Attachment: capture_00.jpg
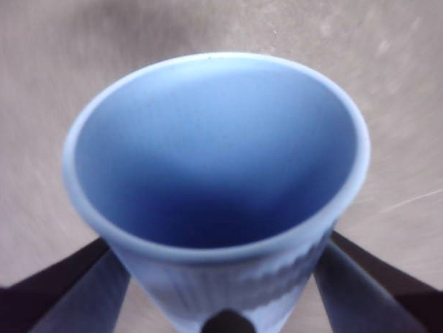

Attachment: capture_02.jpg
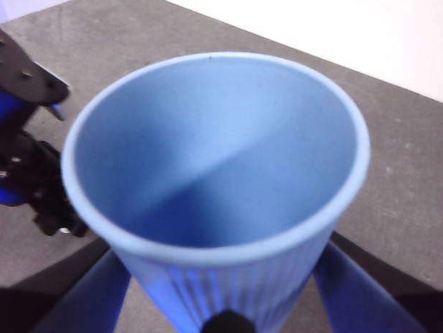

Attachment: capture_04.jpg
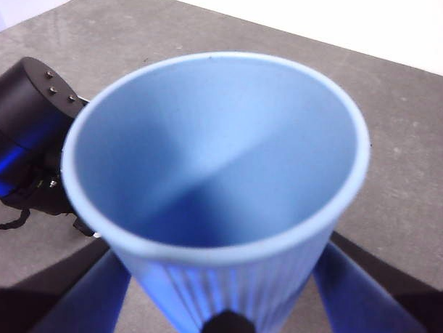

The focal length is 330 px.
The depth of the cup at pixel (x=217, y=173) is 13.2 centimetres.
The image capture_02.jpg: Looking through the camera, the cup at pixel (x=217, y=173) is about 13.2 centimetres away.
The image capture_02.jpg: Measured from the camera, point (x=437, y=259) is 42.0 centimetres away.
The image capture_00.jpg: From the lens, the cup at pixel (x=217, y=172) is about 13.1 centimetres away.
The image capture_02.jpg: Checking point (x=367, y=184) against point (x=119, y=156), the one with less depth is point (x=119, y=156).
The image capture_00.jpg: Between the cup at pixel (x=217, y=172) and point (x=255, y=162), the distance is 1.6 centimetres.
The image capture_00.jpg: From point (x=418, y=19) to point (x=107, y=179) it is 47.6 centimetres.
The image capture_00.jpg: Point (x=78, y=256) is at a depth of 9.6 centimetres.
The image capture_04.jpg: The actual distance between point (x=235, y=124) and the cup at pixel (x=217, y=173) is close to 2.4 centimetres.
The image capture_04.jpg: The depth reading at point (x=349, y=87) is 62.2 centimetres.
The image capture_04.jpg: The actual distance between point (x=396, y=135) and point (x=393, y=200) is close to 14.1 centimetres.
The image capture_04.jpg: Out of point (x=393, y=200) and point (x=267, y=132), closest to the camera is point (x=267, y=132).
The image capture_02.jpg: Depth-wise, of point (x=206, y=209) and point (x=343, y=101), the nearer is point (x=343, y=101).
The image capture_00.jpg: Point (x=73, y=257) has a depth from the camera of 9.6 centimetres.
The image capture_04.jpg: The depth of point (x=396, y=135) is 53.7 centimetres.
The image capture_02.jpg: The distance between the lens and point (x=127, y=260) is 7.3 centimetres.
